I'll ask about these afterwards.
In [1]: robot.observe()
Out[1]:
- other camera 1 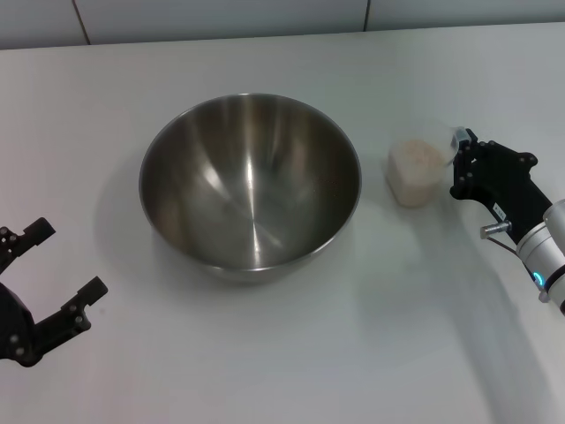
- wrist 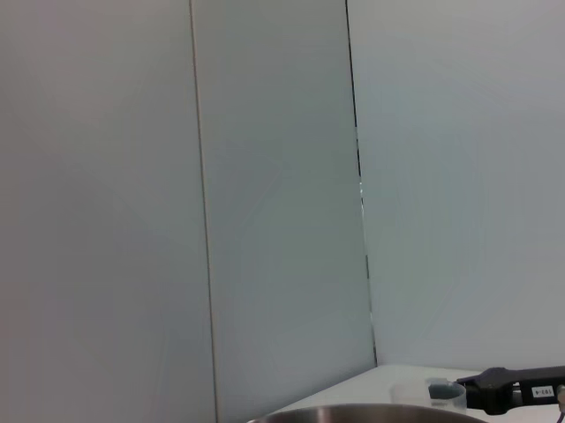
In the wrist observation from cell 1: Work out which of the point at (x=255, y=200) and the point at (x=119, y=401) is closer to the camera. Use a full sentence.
Comparing the point at (x=255, y=200) and the point at (x=119, y=401), the smaller distance from the camera belongs to the point at (x=119, y=401).
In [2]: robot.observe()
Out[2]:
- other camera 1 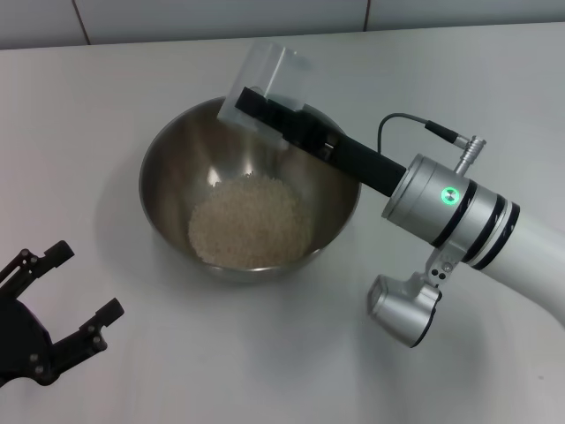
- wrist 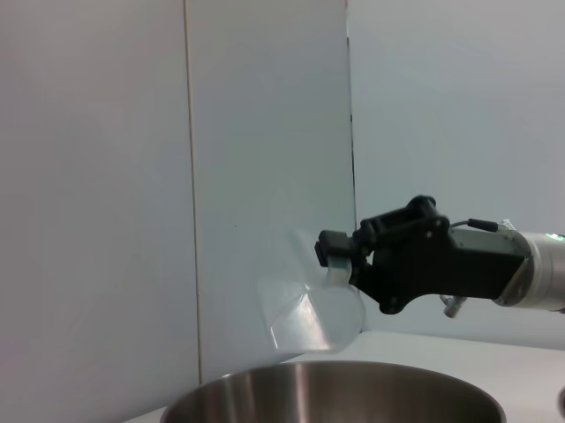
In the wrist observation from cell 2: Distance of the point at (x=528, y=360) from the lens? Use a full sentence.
The camera is separated from the point at (x=528, y=360) by 73.4 centimetres.
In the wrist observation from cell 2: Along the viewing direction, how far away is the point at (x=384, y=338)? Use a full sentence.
The scene depth at the point at (x=384, y=338) is 90.4 centimetres.
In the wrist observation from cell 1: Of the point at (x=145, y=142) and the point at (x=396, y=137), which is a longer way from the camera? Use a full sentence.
In terms of distance to the camera, between the point at (x=145, y=142) and the point at (x=396, y=137) the larger belongs to the point at (x=396, y=137).
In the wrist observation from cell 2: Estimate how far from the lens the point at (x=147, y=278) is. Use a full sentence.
Relative to the camera, the point at (x=147, y=278) sits at a depth of 63.0 centimetres.
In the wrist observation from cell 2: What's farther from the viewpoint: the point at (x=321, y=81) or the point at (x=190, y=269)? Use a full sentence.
Comparing the point at (x=190, y=269) and the point at (x=321, y=81), the more distant object is the point at (x=321, y=81).
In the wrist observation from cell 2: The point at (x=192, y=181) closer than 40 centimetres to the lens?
No
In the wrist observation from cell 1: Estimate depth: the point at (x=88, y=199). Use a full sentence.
From where the picture was taken, the point at (x=88, y=199) is about 57.3 centimetres away.
